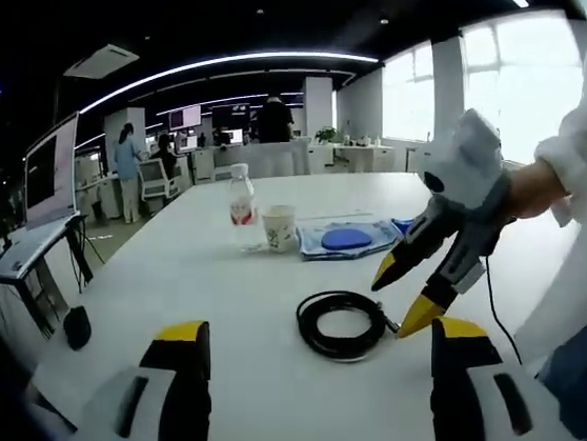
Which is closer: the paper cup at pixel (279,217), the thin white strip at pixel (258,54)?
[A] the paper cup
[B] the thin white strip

[A] the paper cup

